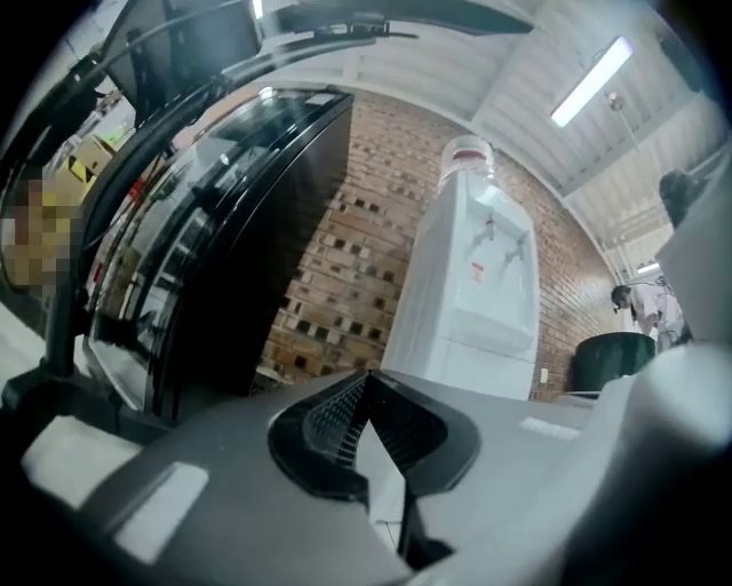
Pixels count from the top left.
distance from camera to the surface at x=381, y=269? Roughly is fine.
0.69 m or so.

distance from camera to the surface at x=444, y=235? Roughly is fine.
0.36 m or so.

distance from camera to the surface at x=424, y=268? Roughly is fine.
0.42 m or so.

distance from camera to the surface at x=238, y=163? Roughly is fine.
0.24 m or so.

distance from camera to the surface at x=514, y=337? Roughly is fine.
0.27 m or so.

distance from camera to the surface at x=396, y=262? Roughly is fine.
0.71 m or so.

